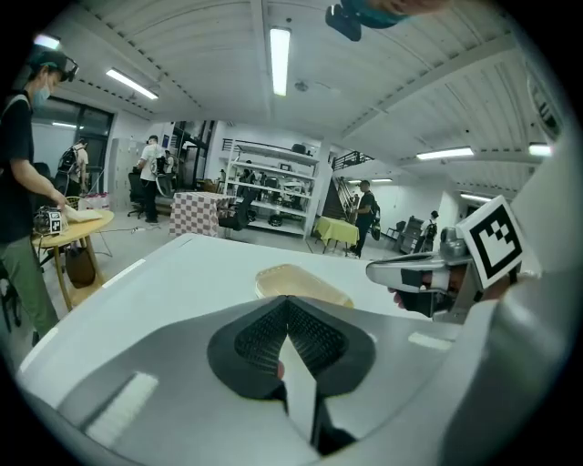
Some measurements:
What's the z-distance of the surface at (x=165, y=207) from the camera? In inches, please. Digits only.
108.3
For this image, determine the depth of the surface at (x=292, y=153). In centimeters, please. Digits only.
275.1
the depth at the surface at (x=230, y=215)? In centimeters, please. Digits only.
201.6
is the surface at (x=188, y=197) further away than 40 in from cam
yes
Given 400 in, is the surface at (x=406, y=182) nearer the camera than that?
yes
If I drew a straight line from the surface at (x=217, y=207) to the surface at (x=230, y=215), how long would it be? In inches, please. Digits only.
14.4
